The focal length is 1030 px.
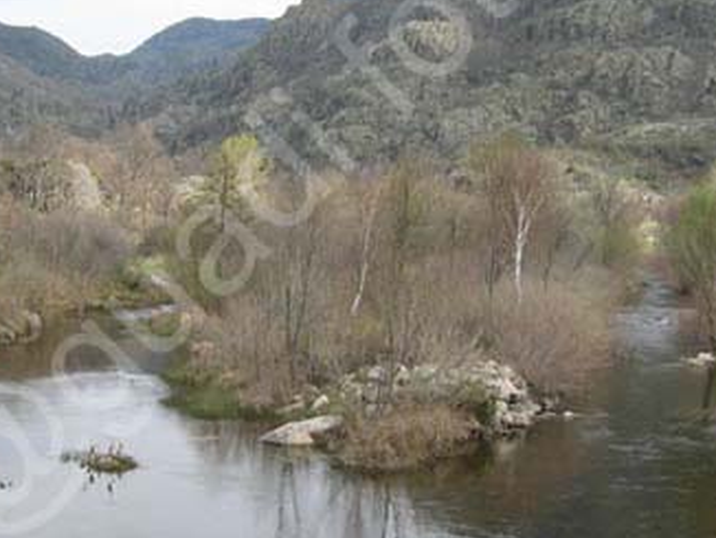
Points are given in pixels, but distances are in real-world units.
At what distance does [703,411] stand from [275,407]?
11.9 m

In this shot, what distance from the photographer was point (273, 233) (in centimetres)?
3628

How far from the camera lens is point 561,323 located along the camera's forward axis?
3247cm

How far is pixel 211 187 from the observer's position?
57.3 meters

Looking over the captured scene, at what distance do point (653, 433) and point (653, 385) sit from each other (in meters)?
5.86

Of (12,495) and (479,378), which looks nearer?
(12,495)

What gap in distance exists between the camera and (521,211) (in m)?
40.2

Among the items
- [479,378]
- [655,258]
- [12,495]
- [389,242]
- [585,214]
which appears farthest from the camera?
[655,258]

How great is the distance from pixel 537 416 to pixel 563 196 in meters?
21.3

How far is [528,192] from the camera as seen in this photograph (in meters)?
41.0

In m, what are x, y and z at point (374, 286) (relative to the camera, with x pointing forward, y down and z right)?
(35.55, 0.61, 0.52)

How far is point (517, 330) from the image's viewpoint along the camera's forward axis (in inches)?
1271

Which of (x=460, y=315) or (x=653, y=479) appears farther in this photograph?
(x=460, y=315)

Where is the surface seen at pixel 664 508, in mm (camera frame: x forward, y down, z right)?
(21708, 4854, 6141)

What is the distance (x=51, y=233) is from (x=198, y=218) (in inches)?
403

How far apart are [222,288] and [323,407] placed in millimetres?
11363

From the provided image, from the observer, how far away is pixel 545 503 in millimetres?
21881

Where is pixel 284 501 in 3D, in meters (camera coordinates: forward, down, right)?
(21.61, 4.91, -1.56)

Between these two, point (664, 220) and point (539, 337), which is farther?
point (664, 220)

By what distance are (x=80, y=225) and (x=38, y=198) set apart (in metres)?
15.5

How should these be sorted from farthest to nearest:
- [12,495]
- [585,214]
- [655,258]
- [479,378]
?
1. [655,258]
2. [585,214]
3. [479,378]
4. [12,495]

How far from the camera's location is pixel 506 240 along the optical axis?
4043 centimetres

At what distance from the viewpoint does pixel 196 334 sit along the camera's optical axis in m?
38.2
